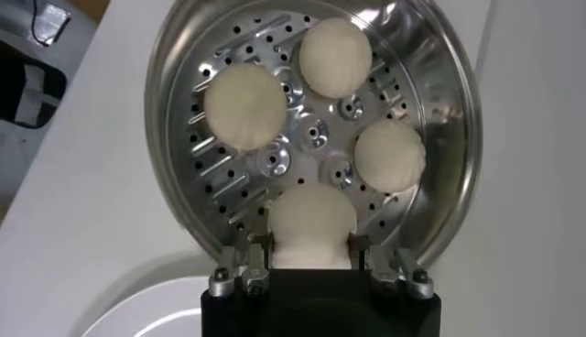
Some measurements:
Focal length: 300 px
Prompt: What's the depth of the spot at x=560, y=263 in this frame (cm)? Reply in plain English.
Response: The spot at x=560, y=263 appears at a camera distance of 58.2 centimetres.

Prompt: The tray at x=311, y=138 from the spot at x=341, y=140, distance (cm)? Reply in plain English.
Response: distance from the tray at x=311, y=138 to the spot at x=341, y=140 is roughly 3.3 centimetres

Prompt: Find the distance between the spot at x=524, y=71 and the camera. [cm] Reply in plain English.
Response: Relative to the camera, the spot at x=524, y=71 sits at a depth of 59.9 centimetres.

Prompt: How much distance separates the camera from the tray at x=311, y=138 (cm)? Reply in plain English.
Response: The camera sees the tray at x=311, y=138 at a depth of 30.7 centimetres.

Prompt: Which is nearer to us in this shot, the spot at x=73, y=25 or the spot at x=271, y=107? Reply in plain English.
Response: From the camera's viewpoint, the closer of the spot at x=73, y=25 and the spot at x=271, y=107 is the spot at x=271, y=107.

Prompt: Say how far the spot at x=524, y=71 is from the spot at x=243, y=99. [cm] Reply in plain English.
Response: The real-world distance between the spot at x=524, y=71 and the spot at x=243, y=99 is approximately 63.4 centimetres.

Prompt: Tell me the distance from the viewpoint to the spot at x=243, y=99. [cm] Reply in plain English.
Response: The spot at x=243, y=99 sits 24.0 centimetres from the camera.

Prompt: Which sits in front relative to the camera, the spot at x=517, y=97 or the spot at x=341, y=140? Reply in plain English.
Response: Of the spot at x=517, y=97 and the spot at x=341, y=140, the one in front from the camera's view is the spot at x=341, y=140.

